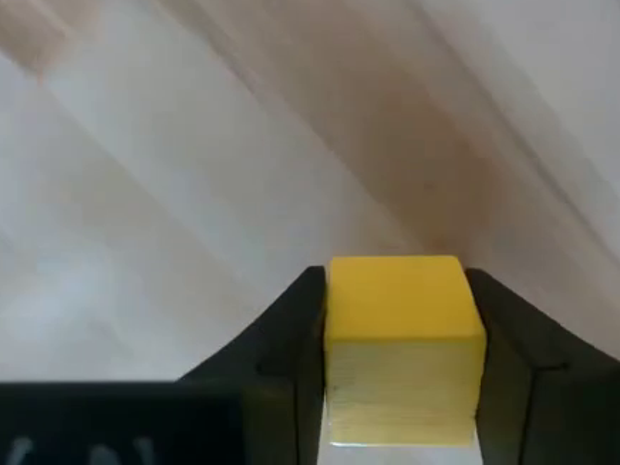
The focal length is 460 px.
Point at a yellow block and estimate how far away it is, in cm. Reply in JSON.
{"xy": [404, 341], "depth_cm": 8.2}
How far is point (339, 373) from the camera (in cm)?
8.5
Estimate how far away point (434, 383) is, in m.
0.084
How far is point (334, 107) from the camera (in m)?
0.109
